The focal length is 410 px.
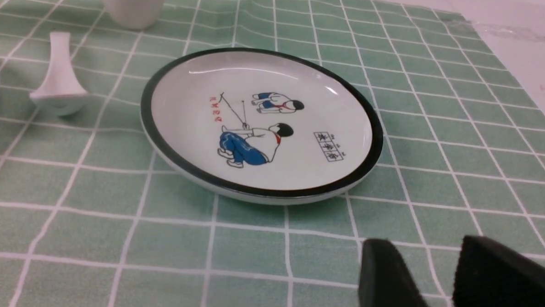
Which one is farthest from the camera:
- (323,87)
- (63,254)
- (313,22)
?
(313,22)

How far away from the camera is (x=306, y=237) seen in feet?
0.904

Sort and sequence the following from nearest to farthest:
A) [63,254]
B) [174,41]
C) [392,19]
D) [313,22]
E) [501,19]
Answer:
[63,254] < [174,41] < [313,22] < [392,19] < [501,19]

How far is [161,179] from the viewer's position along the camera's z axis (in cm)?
29.2

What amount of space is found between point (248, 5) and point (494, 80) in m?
0.317

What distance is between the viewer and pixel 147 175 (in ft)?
0.961

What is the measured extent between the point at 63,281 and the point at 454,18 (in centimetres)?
62.9

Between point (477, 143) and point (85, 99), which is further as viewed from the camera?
point (477, 143)

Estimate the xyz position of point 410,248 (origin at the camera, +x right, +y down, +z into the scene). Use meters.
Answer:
(0.095, 0.066, 0.287)

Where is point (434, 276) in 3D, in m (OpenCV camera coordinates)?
(0.107, 0.081, 0.273)

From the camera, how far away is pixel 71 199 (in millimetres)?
267

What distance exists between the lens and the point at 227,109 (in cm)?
35.7

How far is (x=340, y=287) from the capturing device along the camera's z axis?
0.827 feet

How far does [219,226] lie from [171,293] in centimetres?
5.4

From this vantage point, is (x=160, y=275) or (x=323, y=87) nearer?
(x=160, y=275)

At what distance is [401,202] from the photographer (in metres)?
0.320

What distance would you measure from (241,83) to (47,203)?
19.5 centimetres

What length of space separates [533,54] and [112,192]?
59.0 cm

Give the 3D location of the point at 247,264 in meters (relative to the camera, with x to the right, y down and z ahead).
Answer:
(-0.015, 0.067, 0.253)

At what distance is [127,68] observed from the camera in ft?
1.269

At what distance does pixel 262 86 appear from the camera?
39.1 cm

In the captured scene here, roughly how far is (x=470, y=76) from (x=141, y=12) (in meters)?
0.381

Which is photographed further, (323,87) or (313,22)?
(313,22)
